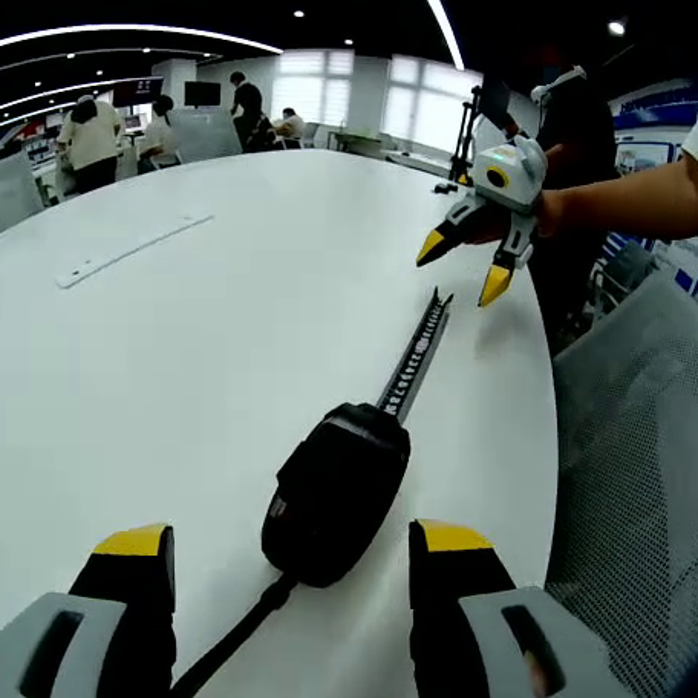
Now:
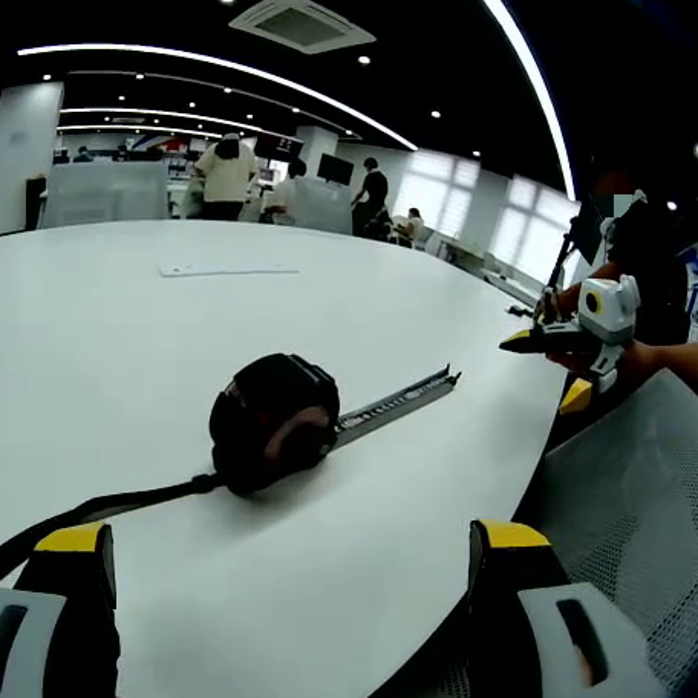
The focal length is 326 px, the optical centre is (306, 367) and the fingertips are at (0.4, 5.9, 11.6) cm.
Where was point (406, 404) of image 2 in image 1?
[423, 359]
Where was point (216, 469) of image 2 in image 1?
[280, 572]
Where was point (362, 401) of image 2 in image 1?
[376, 378]
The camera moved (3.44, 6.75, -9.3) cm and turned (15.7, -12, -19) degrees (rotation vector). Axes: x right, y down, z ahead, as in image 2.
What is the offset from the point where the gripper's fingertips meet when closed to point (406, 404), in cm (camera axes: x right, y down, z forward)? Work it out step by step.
In image 1: (423, 359)
Lens distortion: small
With the camera's turn undone = (423, 359) rotated by (-15.7, 12, 19) degrees = (495, 511)
Parallax in y = 511 - 404 = 107 px
Pixels from centre = 511 - 367 = 144 px
Depth = (focal length * move down - pixels from centre * move ahead) / parallax = (326 * 6.75 - 144 * (-9.3)) / 107 = (2200.5 - (-1339.2)) / 107 = 3539.7 / 107 = 33.1 cm
Right of the camera ≈ 10.5 cm
Down from the camera ≈ 3.9 cm
Offset = (right, down, depth) - fingertips = (10.5, 3.9, 33.1) - (0.4, 5.9, 11.6) = (10.1, -2.0, 21.5) cm
Is that point where the fingertips would close? no
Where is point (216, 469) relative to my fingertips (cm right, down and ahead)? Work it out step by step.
In image 1: (280, 572)
Lens distortion: too large to triangulate
Depth ≈ 20.9 cm
Right of the camera ≈ -6.1 cm
Down from the camera ≈ 6.9 cm
Offset = (right, down, depth) - fingertips = (-6.1, 6.9, 20.9) - (0.4, 5.9, 11.6) = (-6.5, 1.0, 9.3) cm
Is that point where the fingertips would close? no
